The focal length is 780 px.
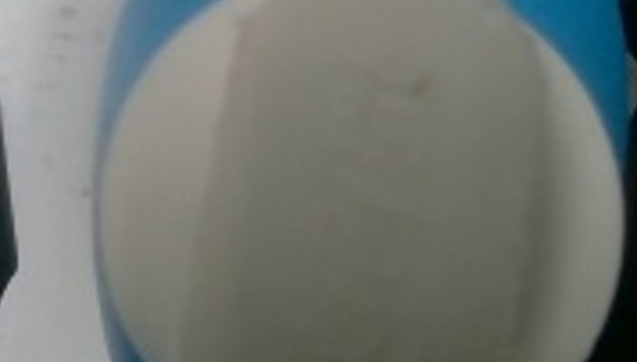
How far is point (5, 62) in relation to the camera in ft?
1.040

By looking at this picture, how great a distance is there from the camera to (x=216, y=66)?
5.1 cm

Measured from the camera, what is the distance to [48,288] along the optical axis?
0.331 m

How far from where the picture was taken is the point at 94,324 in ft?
1.095

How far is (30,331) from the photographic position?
33.3cm

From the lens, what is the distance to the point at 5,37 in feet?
1.035

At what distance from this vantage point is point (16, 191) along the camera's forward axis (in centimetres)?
32.5

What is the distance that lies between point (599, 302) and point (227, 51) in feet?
0.105

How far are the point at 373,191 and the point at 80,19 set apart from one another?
0.292m

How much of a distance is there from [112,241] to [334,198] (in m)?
0.016

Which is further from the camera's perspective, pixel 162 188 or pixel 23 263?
pixel 23 263

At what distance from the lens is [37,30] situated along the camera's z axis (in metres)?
0.316

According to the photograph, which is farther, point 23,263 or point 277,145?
point 23,263

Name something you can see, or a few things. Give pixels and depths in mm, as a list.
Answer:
- white cap [359, 231]: 53 mm

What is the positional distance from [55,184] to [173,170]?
29.0 cm

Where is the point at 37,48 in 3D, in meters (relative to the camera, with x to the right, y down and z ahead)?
(-0.119, -0.056, 0.317)

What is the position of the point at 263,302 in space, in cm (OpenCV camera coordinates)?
(-0.4, 0.8, 5.5)
